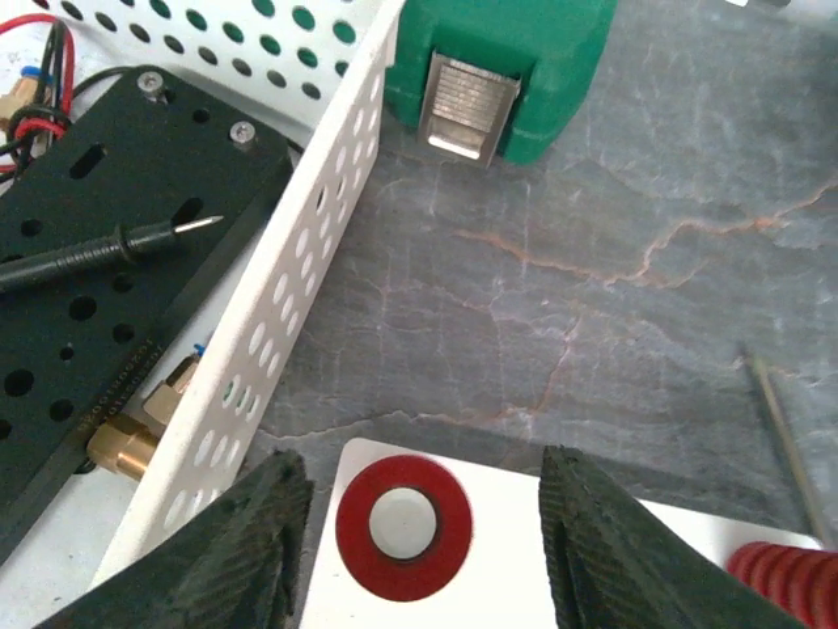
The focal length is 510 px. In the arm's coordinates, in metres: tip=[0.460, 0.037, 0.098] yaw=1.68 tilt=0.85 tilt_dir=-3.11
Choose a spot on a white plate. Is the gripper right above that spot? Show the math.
White plate: at (510, 554)
Spot straight below the gripper: (424, 504)
Gap right in the image ≈ 0.031 m
Gap up in the image ≈ -0.011 m
Image right, in the arm's axes = (cos(yaw), sin(yaw)) = (cos(1.68), sin(1.68)) = (-0.109, 0.994)
Image up, in the arm's axes = (-sin(yaw), cos(yaw)) = (-0.994, -0.109)
Move = gap right × image right + gap up × image up = 0.031 × (-0.109, 0.994) + (-0.011) × (-0.994, -0.109) = (0.008, 0.032) m
Goal = tip + move = (0.460, 0.037) + (0.008, 0.032) = (0.468, 0.069) m
Length of the move = √(0.008² + 0.032²) = 0.033 m
Lined up (within 0.02 m)? 0.033 ≥ 0.02, so no
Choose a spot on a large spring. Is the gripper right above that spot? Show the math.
Large spring: at (794, 582)
Spot straight below the gripper: (424, 504)
Gap right in the image ≈ 0.102 m
Gap up in the image ≈ -0.018 m
Image right, in the arm's axes = (cos(yaw), sin(yaw)) = (cos(1.68), sin(1.68)) = (-0.109, 0.994)
Image up, in the arm's axes = (-sin(yaw), cos(yaw)) = (-0.994, -0.109)
Move = gap right × image right + gap up × image up = 0.102 × (-0.109, 0.994) + (-0.018) × (-0.994, -0.109) = (0.007, 0.103) m
Goal = tip + move = (0.460, 0.037) + (0.007, 0.103) = (0.467, 0.140) m
Length of the move = √(0.007² + 0.103²) = 0.103 m
Lined up (within 0.02 m)? 0.103 ≥ 0.02, so no
